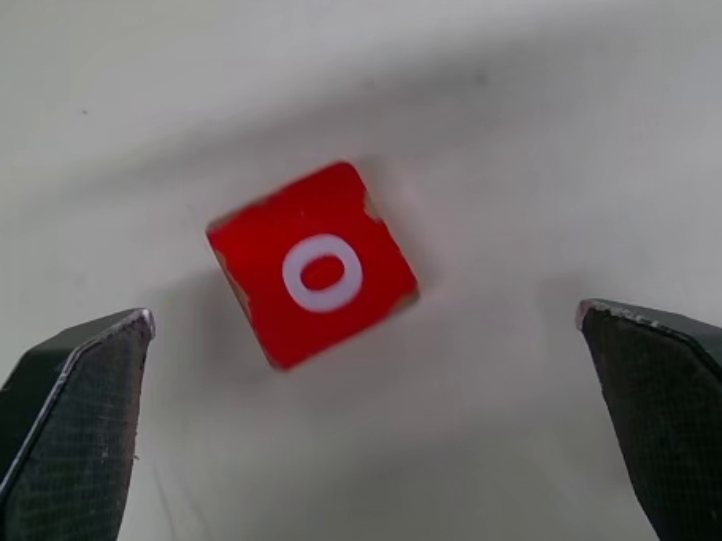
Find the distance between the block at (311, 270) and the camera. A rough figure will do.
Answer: About 5 in.
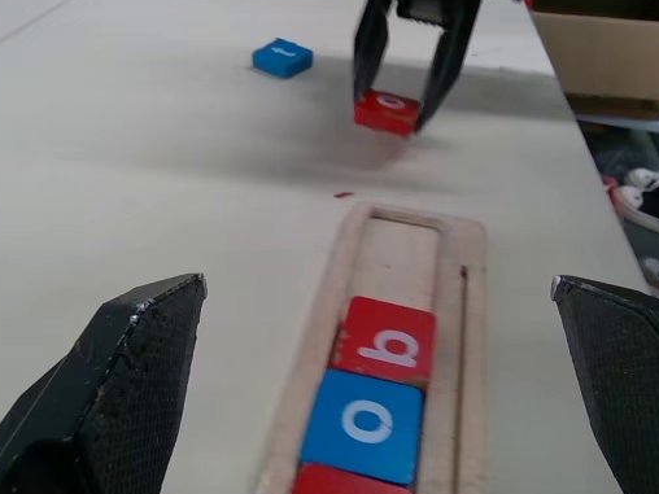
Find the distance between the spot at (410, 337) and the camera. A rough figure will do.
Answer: About 7 in.
